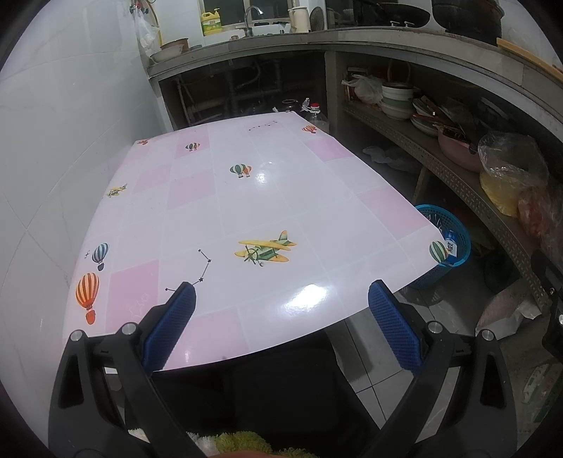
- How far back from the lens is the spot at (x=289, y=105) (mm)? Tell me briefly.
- 1237 millimetres, roughly.
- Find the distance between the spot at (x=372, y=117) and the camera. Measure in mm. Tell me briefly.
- Its depth is about 848 millimetres.
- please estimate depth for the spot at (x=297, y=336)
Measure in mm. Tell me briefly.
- I'd say 179 millimetres.
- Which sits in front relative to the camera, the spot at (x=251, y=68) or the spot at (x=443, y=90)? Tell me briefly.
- The spot at (x=443, y=90).
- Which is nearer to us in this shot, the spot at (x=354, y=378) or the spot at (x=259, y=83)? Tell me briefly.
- It's the spot at (x=354, y=378).
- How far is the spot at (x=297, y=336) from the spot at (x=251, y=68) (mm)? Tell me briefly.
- 1581 millimetres
